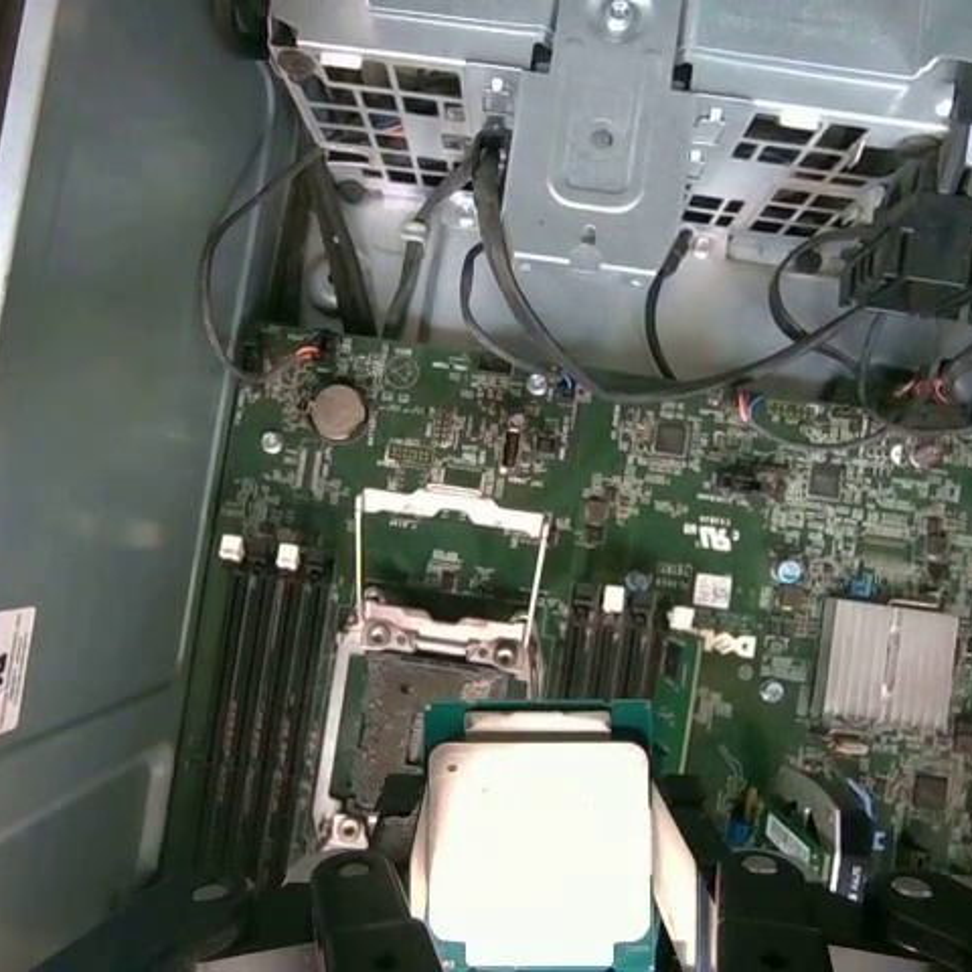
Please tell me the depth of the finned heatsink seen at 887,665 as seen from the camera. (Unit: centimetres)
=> 28.0 centimetres
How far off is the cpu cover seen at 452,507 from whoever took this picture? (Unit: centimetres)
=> 29.6 centimetres
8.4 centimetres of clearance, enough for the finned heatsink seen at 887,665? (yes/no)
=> Yes
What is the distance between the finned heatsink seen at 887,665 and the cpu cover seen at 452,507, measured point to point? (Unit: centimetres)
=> 16.4 centimetres
